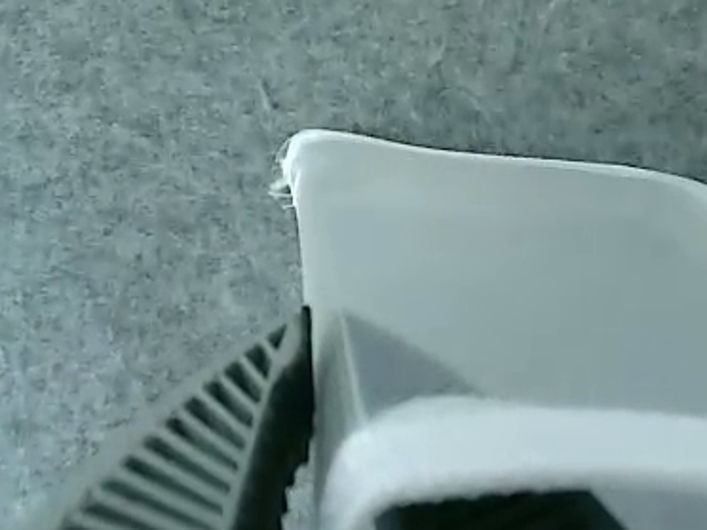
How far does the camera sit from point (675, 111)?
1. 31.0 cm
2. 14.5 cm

1.

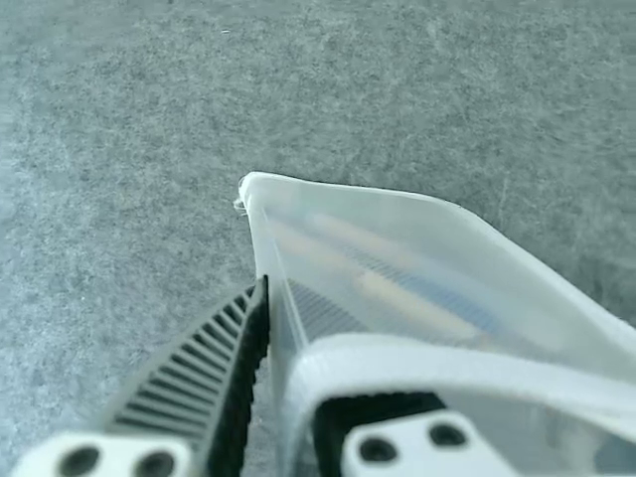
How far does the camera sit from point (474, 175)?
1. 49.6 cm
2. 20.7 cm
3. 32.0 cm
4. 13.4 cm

3.

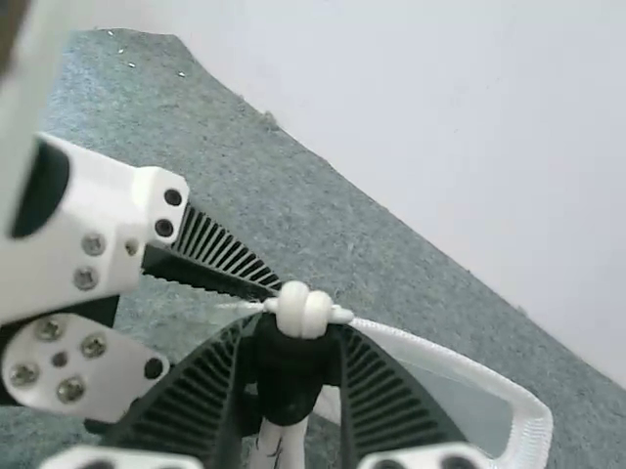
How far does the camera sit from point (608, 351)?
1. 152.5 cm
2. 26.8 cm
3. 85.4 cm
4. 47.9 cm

4.

